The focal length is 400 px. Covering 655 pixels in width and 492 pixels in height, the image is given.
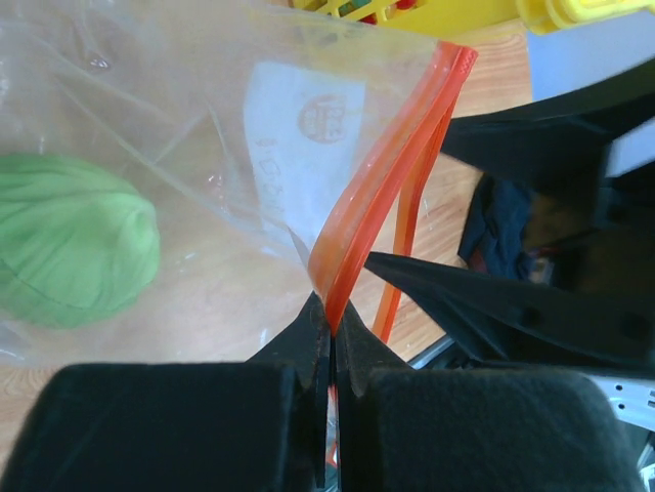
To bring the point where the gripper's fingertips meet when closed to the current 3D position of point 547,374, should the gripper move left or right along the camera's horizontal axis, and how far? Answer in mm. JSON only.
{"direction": "right", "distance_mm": 20}

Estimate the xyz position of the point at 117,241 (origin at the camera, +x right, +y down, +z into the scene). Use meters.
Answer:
(-0.118, -0.005, 0.217)

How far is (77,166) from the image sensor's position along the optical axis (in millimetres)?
223

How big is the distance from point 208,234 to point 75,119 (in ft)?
0.40

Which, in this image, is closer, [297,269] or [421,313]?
[297,269]

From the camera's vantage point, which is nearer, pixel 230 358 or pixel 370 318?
pixel 230 358

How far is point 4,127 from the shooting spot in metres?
0.25

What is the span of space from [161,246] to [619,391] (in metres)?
0.46

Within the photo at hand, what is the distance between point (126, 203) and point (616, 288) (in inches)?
9.31

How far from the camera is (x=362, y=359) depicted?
0.278 ft

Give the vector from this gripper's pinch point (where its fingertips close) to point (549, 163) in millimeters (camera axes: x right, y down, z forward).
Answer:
(107, -61, 46)

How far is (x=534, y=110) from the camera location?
0.588ft

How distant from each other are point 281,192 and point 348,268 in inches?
10.57

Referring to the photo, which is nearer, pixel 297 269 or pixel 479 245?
pixel 297 269

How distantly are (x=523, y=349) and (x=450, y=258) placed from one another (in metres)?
0.38

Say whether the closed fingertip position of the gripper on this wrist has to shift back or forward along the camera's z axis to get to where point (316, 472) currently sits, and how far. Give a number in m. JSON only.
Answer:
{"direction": "back", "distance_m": 0.077}

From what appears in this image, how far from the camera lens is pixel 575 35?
0.61 m

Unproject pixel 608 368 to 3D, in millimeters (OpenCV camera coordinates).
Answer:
(85, 37, 123)

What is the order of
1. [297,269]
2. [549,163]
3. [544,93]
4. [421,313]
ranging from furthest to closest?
[544,93], [421,313], [297,269], [549,163]

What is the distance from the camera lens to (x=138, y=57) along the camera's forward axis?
11.43 inches

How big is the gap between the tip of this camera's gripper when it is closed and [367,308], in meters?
0.30

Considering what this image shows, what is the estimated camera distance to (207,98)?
1.073ft

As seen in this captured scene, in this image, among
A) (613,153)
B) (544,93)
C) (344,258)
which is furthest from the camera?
(544,93)

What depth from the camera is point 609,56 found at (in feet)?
1.93

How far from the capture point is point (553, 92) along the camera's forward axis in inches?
25.89

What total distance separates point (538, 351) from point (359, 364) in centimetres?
10.4

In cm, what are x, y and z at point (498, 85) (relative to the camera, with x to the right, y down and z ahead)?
(23.8, -23.6, 57.1)
